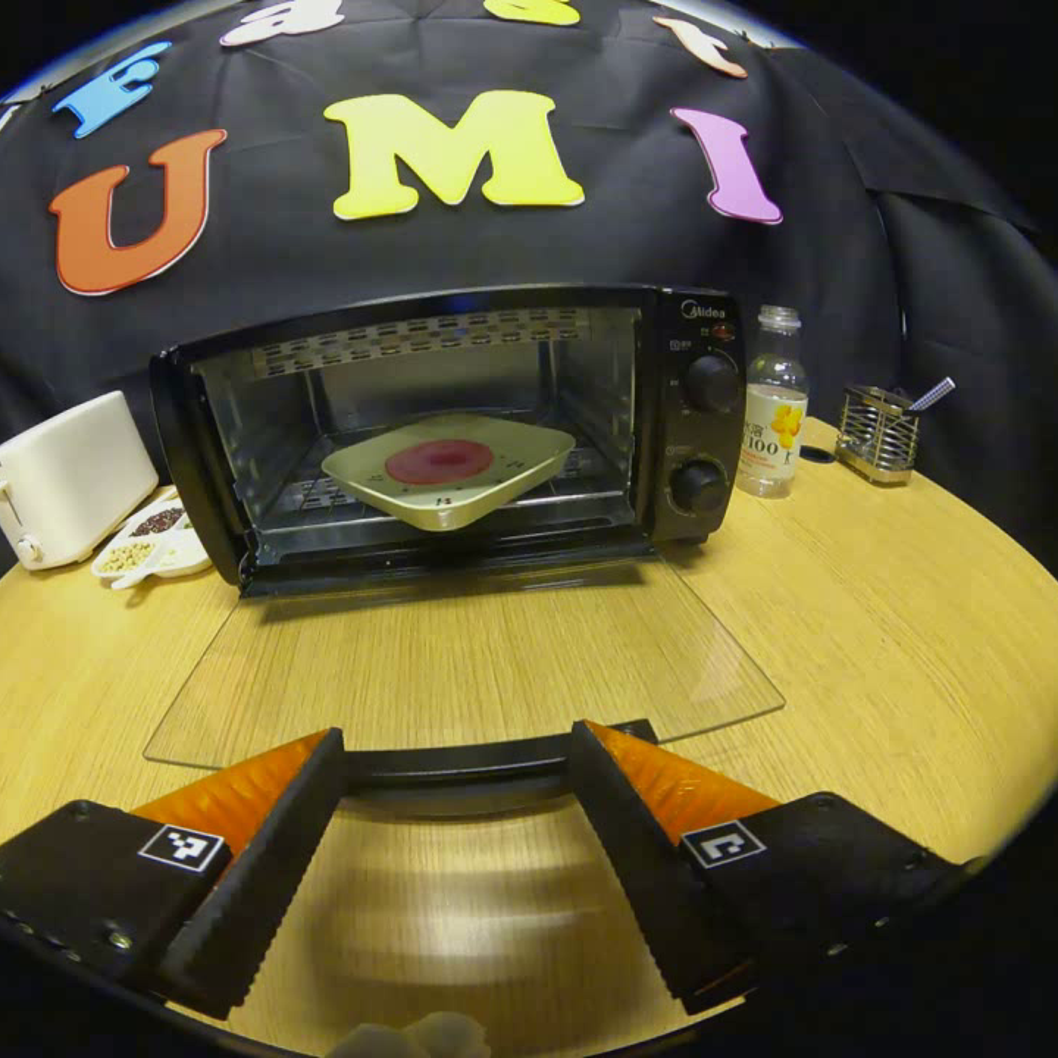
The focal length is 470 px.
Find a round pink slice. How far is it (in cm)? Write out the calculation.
Pixel: (443, 460)
Opposite edges: (385, 462), (491, 462)
Apparent size = 491 - 385 = 106 px
Actual size ≈ 7.0 cm
Distance = focal length · actual size / apparent size = 470 · 7.0 / 106 = 31.0 cm
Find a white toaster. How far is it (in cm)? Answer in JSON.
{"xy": [63, 475], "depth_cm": 33.4}
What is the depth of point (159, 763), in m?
0.18
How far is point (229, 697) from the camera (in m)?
0.22
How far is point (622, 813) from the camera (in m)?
0.09
